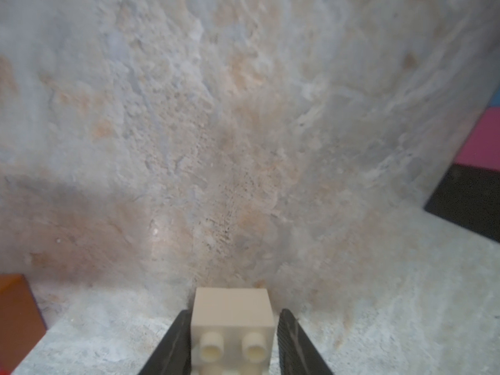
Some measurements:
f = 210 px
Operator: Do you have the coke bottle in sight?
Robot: No.
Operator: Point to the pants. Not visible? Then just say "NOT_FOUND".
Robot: NOT_FOUND
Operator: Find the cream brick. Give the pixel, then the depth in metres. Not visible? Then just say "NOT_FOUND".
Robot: (232,308), 0.085 metres
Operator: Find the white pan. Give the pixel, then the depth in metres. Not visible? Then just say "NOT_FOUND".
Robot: NOT_FOUND
